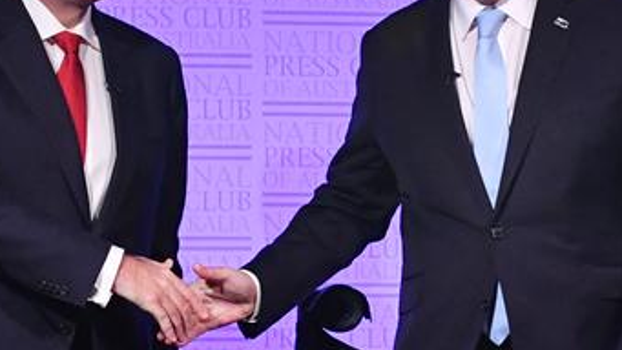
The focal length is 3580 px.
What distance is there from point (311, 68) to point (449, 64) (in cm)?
247

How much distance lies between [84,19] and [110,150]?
12.0 inches

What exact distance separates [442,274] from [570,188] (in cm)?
29

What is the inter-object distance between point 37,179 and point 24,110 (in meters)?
0.13

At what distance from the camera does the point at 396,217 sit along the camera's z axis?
881 cm

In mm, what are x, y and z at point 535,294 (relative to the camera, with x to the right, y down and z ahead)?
(367, 195, 5853)

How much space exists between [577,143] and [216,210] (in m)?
2.80

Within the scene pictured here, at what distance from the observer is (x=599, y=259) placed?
5888mm

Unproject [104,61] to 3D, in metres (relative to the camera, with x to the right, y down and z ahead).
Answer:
(-0.37, -0.20, 6.38)

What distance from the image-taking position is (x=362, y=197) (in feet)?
22.2

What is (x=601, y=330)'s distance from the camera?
589 cm

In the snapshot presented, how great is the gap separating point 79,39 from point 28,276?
2.03 feet

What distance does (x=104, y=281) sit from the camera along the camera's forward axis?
593 cm

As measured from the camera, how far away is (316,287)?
6804 mm

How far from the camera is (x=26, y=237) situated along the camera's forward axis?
5.87m

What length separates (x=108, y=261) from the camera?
5930mm

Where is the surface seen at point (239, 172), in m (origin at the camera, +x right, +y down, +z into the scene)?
(-0.17, -0.01, 8.59)

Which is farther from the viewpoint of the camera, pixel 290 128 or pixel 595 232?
pixel 290 128

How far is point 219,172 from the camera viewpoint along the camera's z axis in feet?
28.2

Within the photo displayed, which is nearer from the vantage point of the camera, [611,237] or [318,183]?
[611,237]

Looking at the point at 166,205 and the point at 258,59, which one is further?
the point at 258,59
